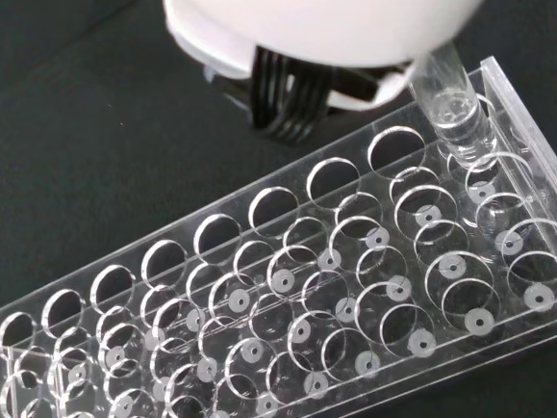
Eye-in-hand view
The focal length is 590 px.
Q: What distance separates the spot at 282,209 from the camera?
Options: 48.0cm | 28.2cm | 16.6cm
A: 28.2cm
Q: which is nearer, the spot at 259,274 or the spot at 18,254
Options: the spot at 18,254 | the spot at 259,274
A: the spot at 259,274
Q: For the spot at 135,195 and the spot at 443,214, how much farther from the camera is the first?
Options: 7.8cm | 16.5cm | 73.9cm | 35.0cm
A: 7.8cm
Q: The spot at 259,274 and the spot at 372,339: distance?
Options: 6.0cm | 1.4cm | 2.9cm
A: 6.0cm
